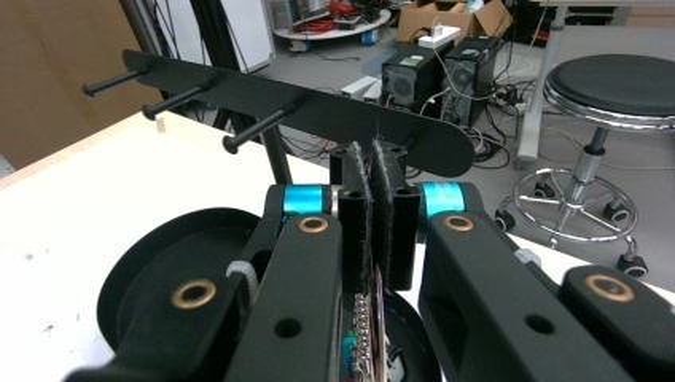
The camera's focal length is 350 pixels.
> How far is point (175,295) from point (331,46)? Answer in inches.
113.7 in.
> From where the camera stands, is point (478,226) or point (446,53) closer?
Point (478,226).
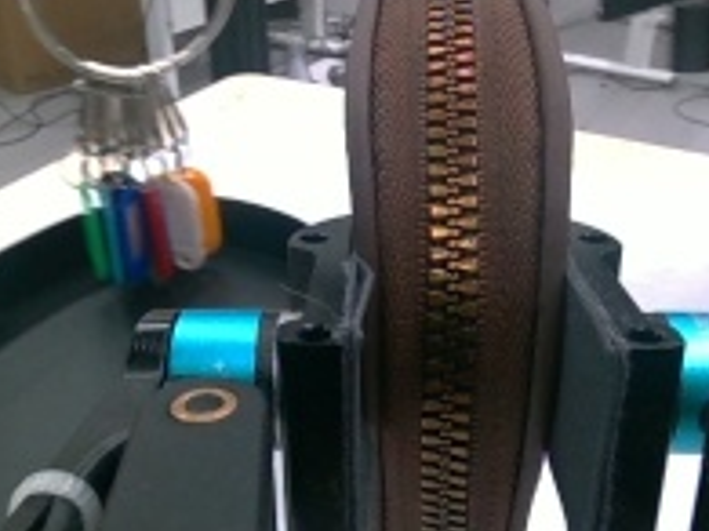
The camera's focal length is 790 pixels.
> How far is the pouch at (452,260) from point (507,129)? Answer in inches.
0.6 in.
